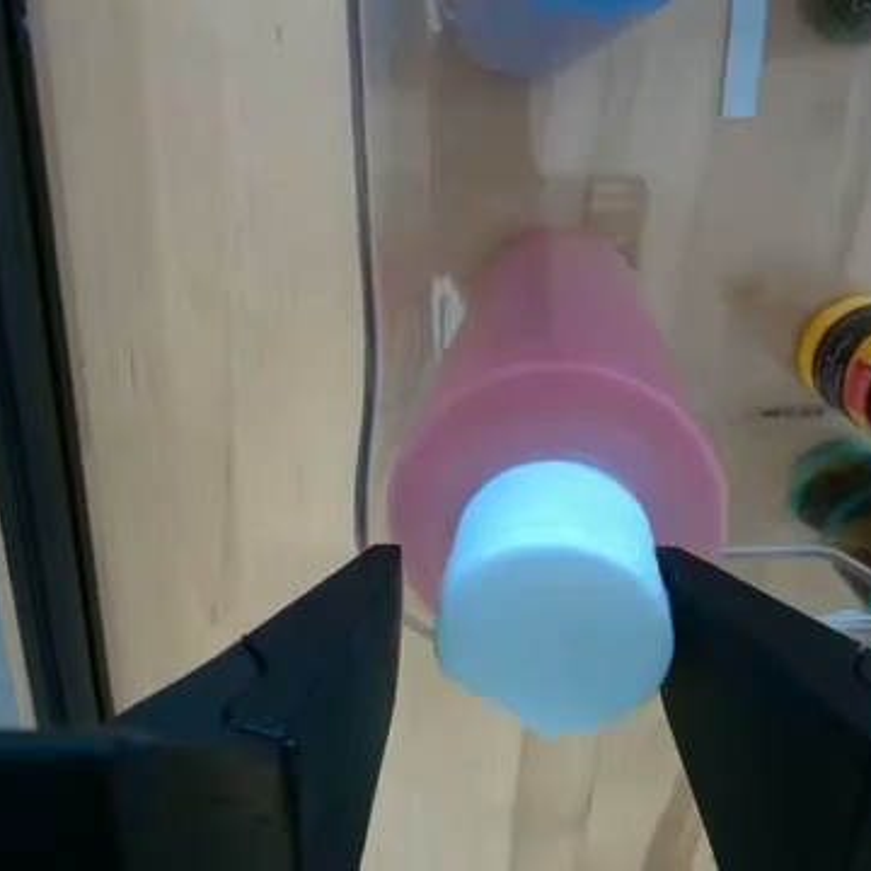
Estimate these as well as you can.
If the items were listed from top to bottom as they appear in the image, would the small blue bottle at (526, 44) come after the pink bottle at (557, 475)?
no

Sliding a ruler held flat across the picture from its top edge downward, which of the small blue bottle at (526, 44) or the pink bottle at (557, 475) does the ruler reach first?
the small blue bottle

